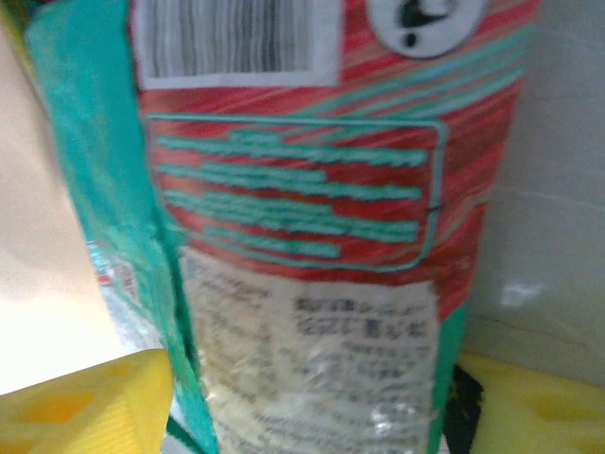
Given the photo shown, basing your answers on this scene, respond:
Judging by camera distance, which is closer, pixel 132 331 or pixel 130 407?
pixel 130 407

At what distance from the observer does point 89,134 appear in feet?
0.25

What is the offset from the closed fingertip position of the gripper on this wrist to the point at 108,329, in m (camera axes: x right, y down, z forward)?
(-0.099, 0.017, 0.097)

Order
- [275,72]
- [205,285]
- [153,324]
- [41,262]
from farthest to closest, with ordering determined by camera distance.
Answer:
[41,262] > [153,324] > [205,285] > [275,72]

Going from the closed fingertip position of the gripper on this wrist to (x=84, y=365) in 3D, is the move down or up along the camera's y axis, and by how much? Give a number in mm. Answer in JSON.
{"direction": "down", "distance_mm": 31}

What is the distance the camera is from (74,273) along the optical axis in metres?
0.18

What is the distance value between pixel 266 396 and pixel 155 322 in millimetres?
36

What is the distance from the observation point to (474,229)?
52 mm

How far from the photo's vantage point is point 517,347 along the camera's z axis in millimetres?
75

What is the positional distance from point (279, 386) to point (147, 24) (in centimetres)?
6.2

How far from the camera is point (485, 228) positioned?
0.07m

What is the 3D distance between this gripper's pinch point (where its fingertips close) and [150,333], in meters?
0.04

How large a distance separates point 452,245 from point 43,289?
176 millimetres

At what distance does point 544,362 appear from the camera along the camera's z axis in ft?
0.24

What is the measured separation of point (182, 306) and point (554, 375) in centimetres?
7.5

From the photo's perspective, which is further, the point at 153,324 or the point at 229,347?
the point at 153,324

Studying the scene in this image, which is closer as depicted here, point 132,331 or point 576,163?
point 576,163

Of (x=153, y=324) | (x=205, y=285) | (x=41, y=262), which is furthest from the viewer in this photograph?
(x=41, y=262)

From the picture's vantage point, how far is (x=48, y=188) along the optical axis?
0.586 ft

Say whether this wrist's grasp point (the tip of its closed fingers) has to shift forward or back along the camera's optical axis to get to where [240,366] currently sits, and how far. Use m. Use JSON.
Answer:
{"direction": "back", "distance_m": 0.025}

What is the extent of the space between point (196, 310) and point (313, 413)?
0.03m

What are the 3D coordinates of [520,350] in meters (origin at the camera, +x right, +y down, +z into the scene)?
(0.045, 0.025, 0.075)

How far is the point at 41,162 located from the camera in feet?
0.59

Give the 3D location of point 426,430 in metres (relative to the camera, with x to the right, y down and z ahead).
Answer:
(0.022, 0.035, 0.064)

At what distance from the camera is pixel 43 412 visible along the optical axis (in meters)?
0.07

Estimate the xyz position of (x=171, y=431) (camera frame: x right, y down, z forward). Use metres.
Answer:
(-0.040, 0.065, 0.118)

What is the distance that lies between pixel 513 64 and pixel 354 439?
0.06 m
